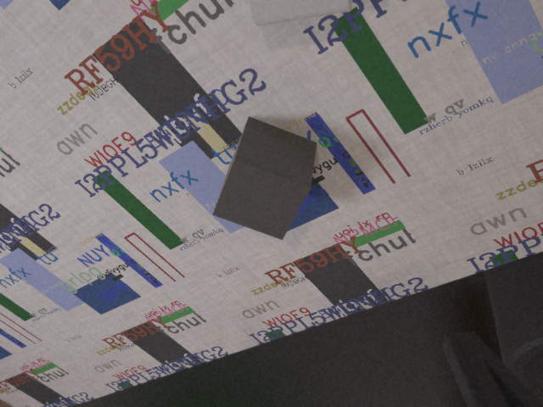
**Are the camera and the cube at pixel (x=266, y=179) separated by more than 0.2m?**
Yes.

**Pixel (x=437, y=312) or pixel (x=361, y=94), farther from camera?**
Pixel (x=437, y=312).

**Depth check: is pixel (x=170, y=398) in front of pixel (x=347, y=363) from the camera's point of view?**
No.

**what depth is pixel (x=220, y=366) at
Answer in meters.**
2.16m.

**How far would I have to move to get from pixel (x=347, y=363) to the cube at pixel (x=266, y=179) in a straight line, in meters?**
1.87m.

